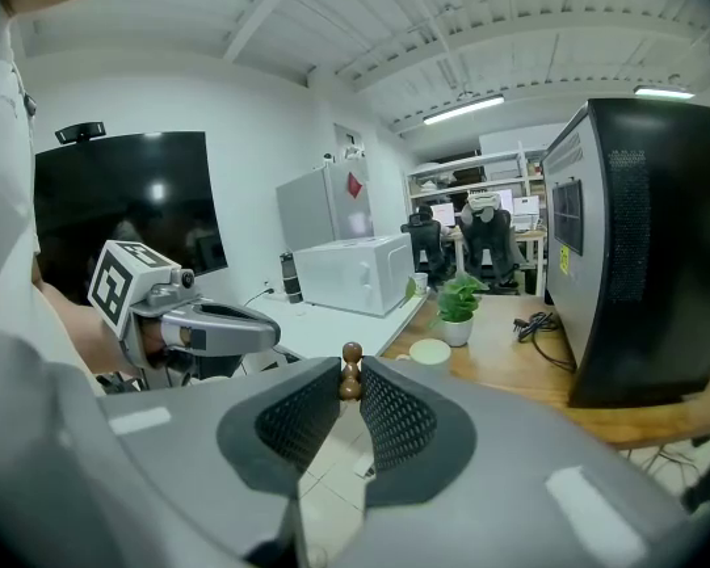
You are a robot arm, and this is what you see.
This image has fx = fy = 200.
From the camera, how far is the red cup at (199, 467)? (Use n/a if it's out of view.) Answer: n/a
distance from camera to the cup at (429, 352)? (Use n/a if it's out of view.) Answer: ~0.378 m
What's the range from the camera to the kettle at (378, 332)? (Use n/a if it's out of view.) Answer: n/a
